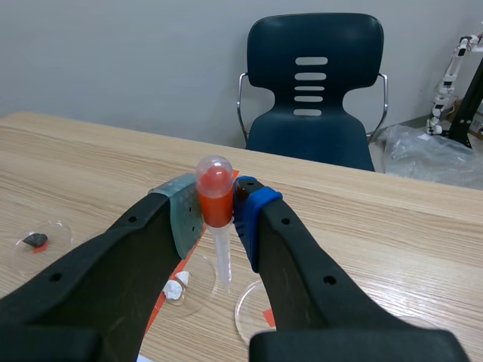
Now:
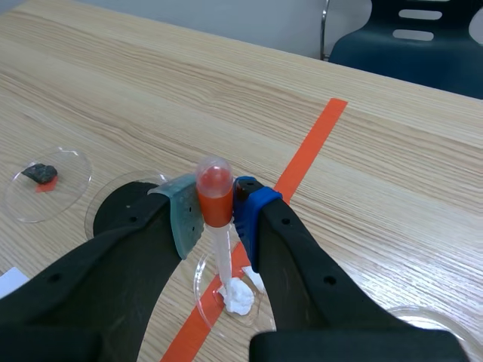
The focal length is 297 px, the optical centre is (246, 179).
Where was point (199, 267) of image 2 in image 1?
hidden
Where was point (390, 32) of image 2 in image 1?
[291, 111]
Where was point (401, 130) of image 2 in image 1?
[270, 184]
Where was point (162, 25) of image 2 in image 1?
[115, 129]
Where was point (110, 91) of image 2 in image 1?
[80, 179]
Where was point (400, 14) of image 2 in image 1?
[295, 99]
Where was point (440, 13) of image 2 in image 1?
[321, 97]
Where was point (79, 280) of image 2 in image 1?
on the gripper
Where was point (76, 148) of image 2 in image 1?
[60, 221]
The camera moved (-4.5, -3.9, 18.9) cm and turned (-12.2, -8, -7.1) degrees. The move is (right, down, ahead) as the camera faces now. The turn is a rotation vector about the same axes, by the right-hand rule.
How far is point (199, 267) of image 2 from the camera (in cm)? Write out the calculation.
In image 1: hidden, so can't triangulate
Depth by eye ≈ 24.4 cm
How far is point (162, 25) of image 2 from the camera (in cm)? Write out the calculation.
In image 1: (115, 129)
Lens distortion: small
Corrected for the turn = (115, 129) rotated by (12.2, 8, 7.1) degrees = (166, 51)
Disparity in y = 51 - 25 = 26 px
Pixels from centre = 51 - 179 = -128 px
Depth = (focal length * move down - pixels from centre * move ahead) / disparity = (297 * (-3.9) - (-128) * 18.9) / 26 = (-1158.3 - (-2419.2)) / 26 = 1260.9 / 26 = 48.5 cm
